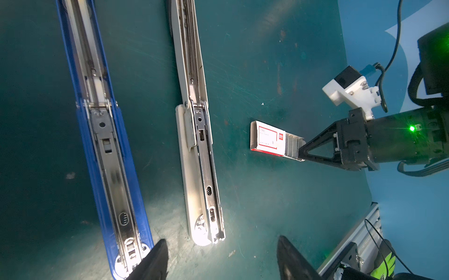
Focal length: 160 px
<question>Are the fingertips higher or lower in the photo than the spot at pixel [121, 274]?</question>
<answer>In the photo, the fingertips appear higher than the spot at pixel [121, 274].</answer>
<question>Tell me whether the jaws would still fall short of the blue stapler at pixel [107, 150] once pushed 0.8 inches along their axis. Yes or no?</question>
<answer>Yes.</answer>
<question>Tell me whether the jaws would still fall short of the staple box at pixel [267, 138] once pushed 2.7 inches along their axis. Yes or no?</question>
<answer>Yes.</answer>
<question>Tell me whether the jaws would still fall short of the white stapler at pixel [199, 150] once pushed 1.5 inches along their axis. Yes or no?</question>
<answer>Yes.</answer>
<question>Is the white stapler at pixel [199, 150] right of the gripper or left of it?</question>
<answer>Left, judging by the image.</answer>
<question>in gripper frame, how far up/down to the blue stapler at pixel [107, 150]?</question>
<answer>It's 1.4 inches up in the gripper's frame.</answer>
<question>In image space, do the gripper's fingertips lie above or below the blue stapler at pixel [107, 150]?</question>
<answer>In the image, the gripper's fingertips are below the blue stapler at pixel [107, 150].</answer>
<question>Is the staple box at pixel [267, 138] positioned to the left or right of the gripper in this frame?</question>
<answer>Pretty sure it's right.</answer>
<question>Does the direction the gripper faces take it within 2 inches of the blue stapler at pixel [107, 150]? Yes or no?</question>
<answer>No.</answer>
